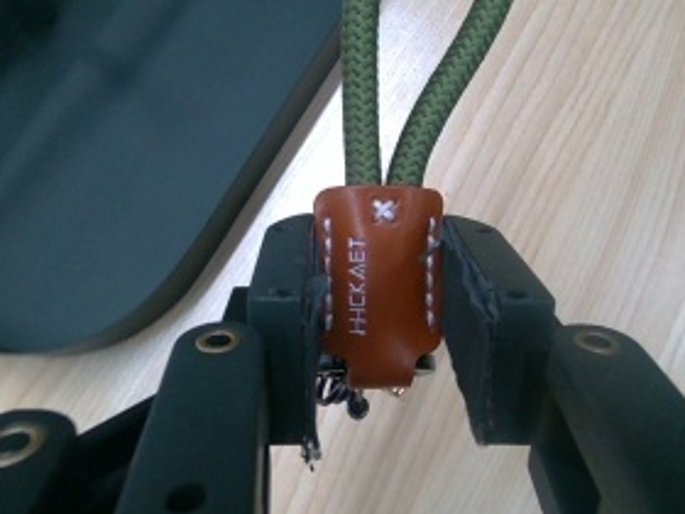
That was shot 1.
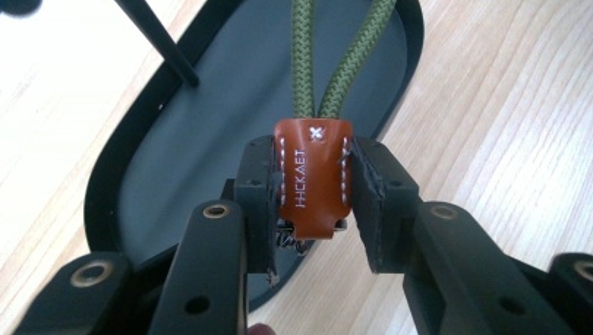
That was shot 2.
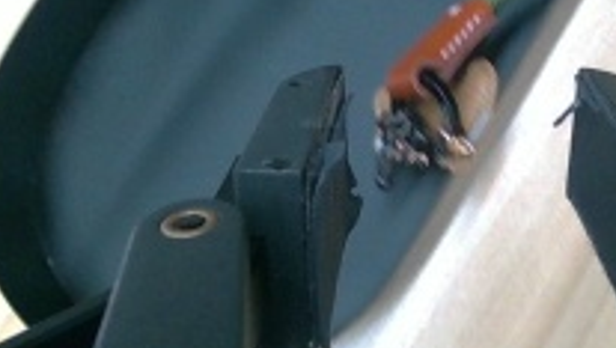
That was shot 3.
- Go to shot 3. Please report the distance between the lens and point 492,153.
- Roughly 22.1cm.
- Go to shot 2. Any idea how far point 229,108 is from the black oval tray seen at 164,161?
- My estimate is 6.3cm.
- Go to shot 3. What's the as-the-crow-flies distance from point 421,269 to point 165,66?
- 12.3cm
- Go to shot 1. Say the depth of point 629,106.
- 25.2cm.
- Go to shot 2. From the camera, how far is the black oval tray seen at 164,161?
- Approximately 24.0cm.
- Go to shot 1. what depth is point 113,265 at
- Somewhere near 24.2cm.
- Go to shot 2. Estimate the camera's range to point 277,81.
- Depth: 24.7cm.
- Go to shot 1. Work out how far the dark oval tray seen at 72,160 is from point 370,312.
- My estimate is 21.2cm.
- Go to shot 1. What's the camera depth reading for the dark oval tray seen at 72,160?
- The depth is 25.4cm.
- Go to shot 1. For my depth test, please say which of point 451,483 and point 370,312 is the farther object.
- Point 451,483, by depth.
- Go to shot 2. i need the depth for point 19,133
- 24.4cm from the camera.
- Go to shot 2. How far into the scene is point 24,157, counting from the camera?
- About 24.1cm.
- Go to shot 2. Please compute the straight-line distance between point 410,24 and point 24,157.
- Close to 31.6cm.
